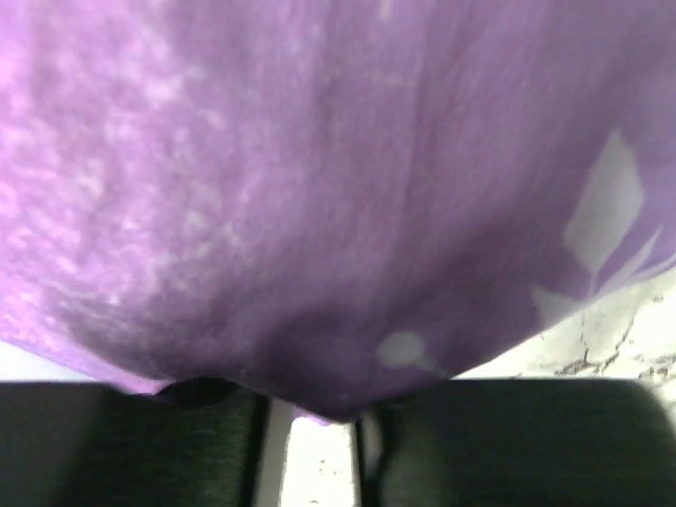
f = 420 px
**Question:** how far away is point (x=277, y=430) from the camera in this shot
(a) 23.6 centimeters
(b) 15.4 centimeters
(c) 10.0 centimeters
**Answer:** (c)

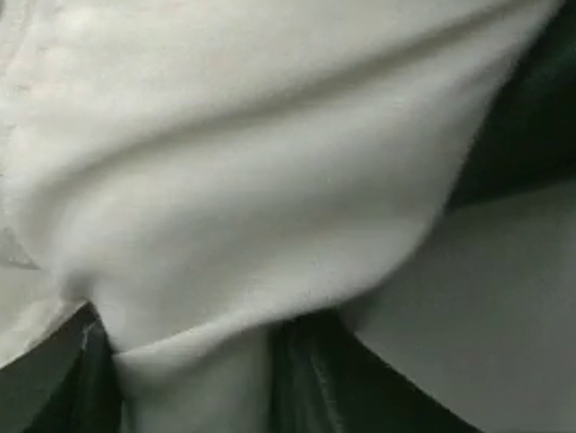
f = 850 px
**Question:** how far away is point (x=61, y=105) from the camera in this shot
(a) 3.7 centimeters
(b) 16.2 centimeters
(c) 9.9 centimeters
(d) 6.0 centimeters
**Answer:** (c)

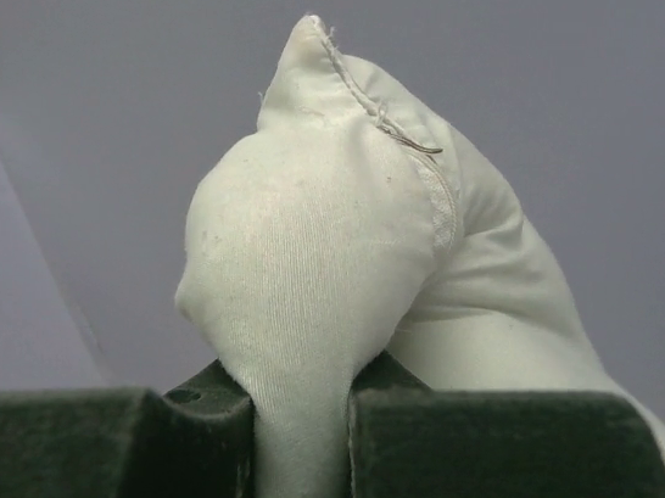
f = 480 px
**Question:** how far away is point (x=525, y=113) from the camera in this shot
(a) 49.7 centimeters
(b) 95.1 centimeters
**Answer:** (a)

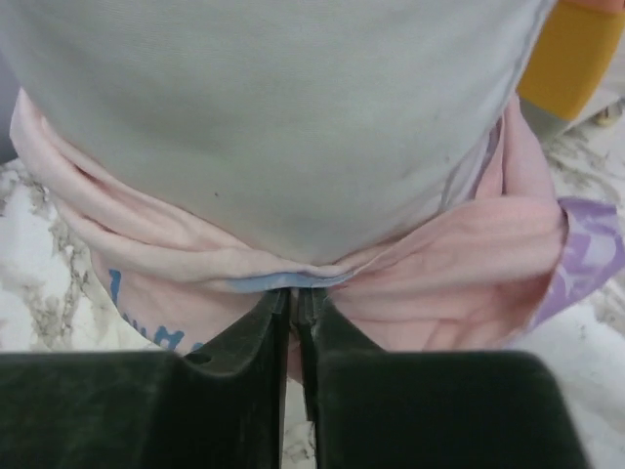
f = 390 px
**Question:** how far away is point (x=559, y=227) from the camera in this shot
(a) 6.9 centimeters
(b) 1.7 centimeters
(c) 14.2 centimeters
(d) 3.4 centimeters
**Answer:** (c)

